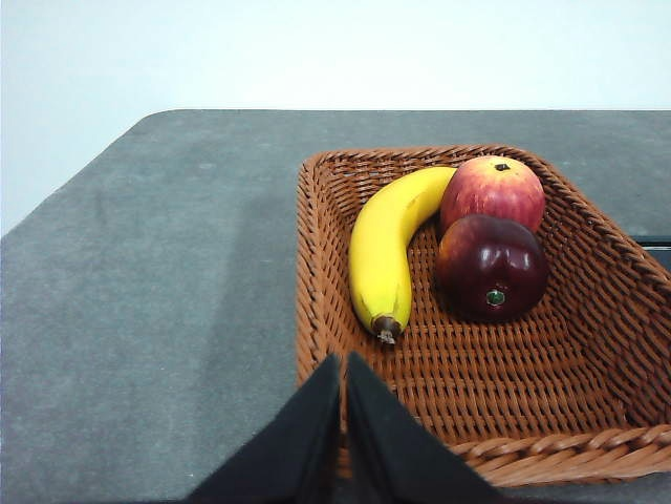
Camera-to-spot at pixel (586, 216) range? 309 mm.
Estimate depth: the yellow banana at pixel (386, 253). Somewhere near 293 mm.
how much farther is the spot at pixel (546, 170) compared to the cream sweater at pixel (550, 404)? The camera can't see the cream sweater from here.
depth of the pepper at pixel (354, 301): The camera can't see the pepper from here.
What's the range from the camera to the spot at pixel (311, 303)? Around 226 mm.
